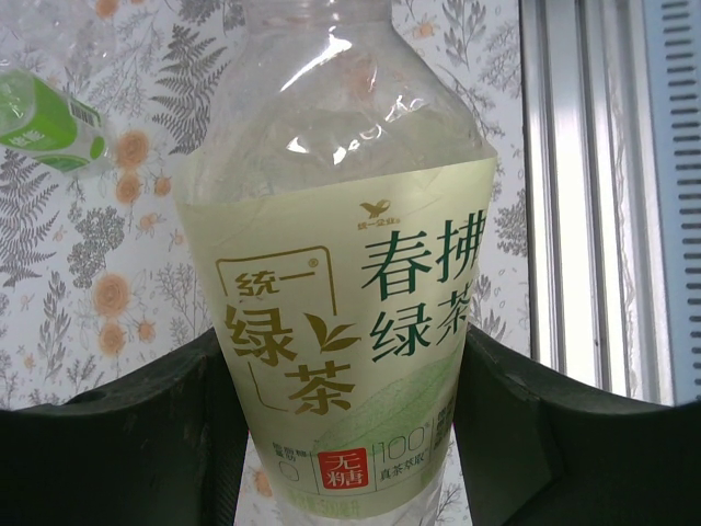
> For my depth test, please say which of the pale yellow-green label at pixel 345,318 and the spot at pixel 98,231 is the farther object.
spot at pixel 98,231
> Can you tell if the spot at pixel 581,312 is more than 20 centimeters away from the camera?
yes
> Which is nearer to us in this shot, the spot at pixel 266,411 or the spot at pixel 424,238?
spot at pixel 424,238
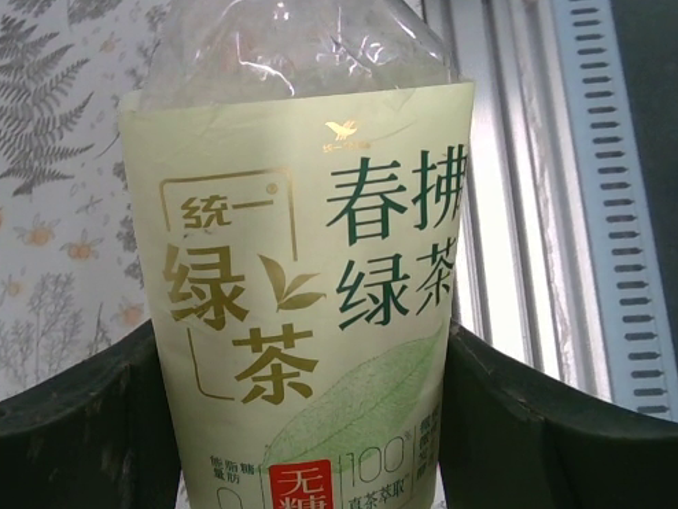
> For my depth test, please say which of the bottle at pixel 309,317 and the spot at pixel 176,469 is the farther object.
spot at pixel 176,469
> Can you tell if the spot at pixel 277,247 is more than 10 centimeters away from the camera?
no
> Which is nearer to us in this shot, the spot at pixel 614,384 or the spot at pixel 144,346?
spot at pixel 144,346
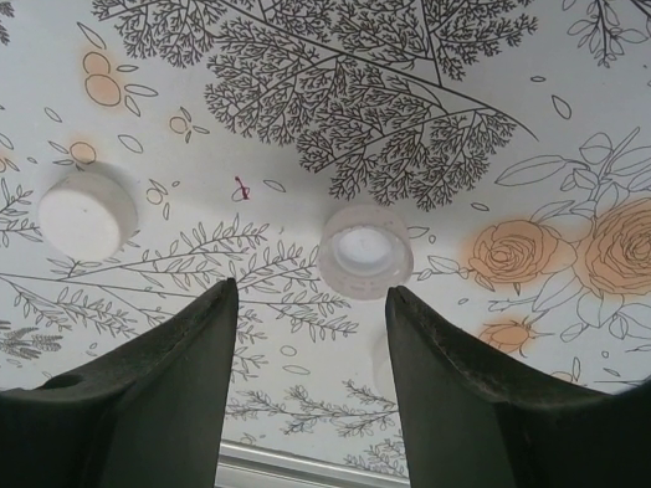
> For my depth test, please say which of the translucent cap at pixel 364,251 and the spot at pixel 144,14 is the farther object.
translucent cap at pixel 364,251
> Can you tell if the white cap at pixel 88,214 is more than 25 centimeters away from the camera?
no
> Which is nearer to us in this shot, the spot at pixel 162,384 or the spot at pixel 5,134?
spot at pixel 162,384
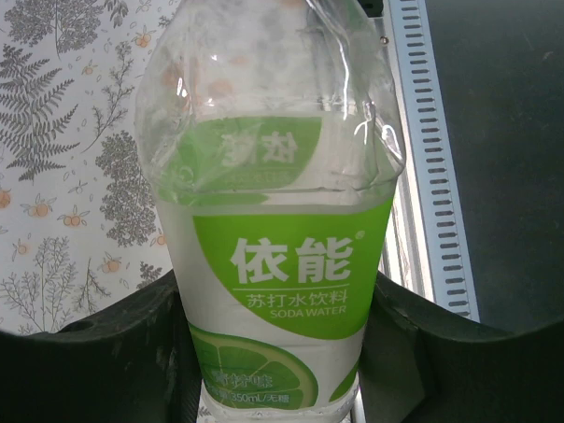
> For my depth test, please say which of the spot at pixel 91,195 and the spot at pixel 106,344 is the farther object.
spot at pixel 91,195
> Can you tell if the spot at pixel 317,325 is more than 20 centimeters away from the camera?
no
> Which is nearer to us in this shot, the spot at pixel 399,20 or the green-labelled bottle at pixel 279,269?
green-labelled bottle at pixel 279,269
